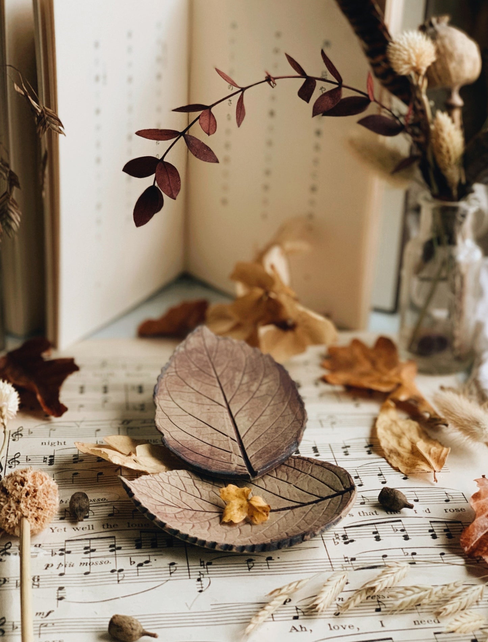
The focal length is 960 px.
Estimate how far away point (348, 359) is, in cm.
55.6
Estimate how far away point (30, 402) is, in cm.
49.4
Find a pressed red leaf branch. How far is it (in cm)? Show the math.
Pixel: (209, 127)
Opposite edges: (124, 171), (371, 85)
Size in pixels = √((371 - 124)² + (171 - 85)²) = 262 px
True size ≈ 11.7 cm
Distance = focal length · true size / size in pixels = 960 · 11.7 / 262 = 42.9 cm
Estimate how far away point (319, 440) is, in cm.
48.1
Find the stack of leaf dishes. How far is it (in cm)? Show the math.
Pixel: (235, 449)
Opposite edges: (180, 345), (287, 545)
Size in pixels = √((287 - 180)² + (545 - 345)²) = 227 px
True size ≈ 10.5 cm
Distance = focal length · true size / size in pixels = 960 · 10.5 / 227 = 44.4 cm
